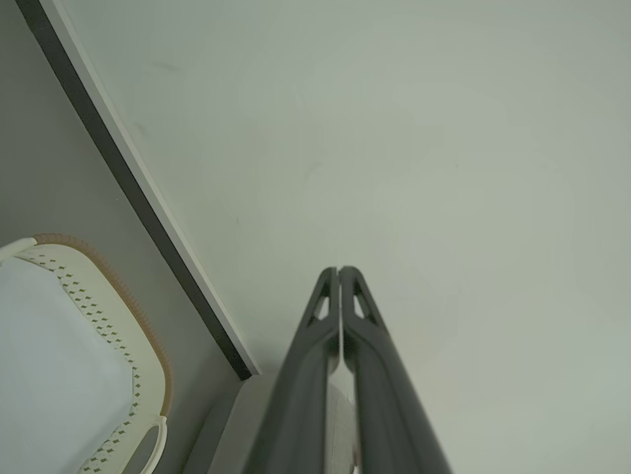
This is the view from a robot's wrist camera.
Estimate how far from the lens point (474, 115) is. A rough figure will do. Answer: The camera is 49 cm from point (474, 115).
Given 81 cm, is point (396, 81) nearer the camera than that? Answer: Yes.
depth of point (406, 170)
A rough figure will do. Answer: Looks like 55 cm.
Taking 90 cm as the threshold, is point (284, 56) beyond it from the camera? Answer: No.
